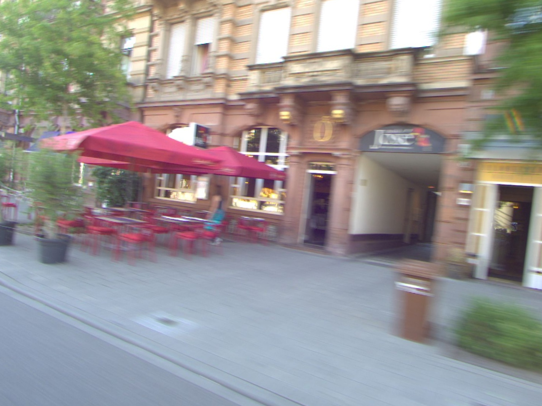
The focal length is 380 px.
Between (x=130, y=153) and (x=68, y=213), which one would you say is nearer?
(x=68, y=213)

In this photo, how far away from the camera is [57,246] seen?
6.32 metres

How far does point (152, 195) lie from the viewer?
15.2 meters

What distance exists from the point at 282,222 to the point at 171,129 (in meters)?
6.93

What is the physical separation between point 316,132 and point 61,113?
764cm

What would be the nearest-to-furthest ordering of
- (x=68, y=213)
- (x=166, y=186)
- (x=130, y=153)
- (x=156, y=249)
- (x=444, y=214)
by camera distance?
(x=68, y=213)
(x=130, y=153)
(x=156, y=249)
(x=444, y=214)
(x=166, y=186)

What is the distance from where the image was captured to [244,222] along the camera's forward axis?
38.7ft

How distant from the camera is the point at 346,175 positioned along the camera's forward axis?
10.9 m

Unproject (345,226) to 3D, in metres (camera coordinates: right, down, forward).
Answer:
(2.19, 0.67, 10.95)

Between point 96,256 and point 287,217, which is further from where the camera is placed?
point 287,217

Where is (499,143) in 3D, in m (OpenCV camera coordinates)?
(5.33, -1.33, 8.70)

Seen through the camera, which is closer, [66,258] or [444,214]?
[66,258]

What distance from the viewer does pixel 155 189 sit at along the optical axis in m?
15.2

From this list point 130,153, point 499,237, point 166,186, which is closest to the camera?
point 130,153

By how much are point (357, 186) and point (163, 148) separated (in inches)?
246

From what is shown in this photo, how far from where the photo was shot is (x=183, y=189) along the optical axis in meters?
17.6

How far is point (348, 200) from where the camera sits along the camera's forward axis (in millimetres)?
10939

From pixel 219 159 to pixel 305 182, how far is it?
312 centimetres

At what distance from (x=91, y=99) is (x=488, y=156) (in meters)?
10.6

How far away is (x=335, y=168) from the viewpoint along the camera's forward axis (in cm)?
1128

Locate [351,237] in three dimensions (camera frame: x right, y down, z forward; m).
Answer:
(2.46, 1.02, 11.40)

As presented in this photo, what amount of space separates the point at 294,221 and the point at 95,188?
859cm

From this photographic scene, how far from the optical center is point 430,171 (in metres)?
13.1
